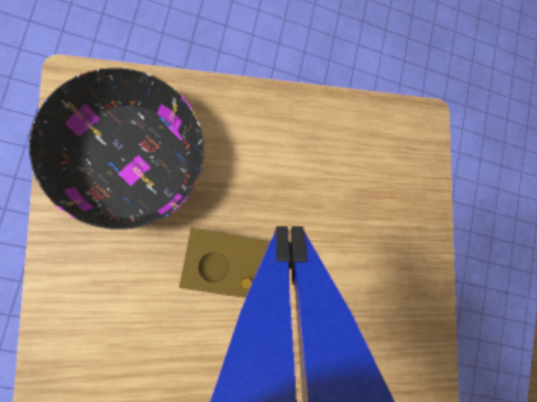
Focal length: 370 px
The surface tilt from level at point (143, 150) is 0°.
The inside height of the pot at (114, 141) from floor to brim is 5.4 cm.
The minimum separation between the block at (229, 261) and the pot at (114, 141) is 2.2 cm.
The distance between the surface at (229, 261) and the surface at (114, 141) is 16.8 cm.
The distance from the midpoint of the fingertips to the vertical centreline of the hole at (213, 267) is 2.8 cm.
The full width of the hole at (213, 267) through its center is 2.9 cm.
